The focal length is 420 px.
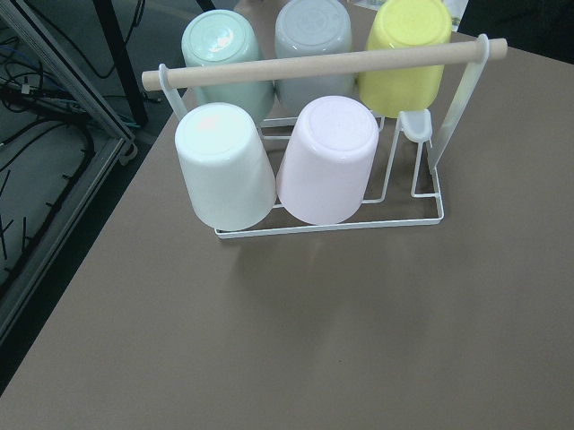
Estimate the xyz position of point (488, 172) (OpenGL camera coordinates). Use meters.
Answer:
(0.207, 0.046, -0.430)

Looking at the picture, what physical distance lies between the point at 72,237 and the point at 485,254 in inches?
50.74

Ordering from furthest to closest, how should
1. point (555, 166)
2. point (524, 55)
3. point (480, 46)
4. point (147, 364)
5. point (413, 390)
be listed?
point (524, 55) → point (555, 166) → point (147, 364) → point (413, 390) → point (480, 46)

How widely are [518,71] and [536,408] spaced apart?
0.35 metres

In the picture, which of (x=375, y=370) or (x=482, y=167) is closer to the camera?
(x=375, y=370)

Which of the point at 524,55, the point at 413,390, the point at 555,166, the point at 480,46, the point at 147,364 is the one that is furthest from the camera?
the point at 524,55

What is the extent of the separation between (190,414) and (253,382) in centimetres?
6.3

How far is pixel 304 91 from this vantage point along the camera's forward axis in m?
0.35

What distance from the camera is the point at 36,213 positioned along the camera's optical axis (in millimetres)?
1290

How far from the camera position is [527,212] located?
0.41 meters

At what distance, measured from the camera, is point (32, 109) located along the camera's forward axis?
4.449 ft

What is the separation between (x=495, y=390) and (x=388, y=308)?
111mm

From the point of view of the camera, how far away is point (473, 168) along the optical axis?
43.4 centimetres

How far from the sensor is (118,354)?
15.74 inches

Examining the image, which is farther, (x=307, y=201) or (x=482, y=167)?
(x=482, y=167)

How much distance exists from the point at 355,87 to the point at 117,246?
0.29 m

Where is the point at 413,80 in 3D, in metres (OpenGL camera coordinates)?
(0.101, 0.110, -0.334)

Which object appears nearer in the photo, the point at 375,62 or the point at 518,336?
the point at 375,62

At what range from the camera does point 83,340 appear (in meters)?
0.41

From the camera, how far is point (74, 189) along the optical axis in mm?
1312

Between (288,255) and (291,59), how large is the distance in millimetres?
198

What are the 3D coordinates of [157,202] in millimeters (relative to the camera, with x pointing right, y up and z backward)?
(-140, 16, -451)

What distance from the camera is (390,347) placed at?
38.1 centimetres
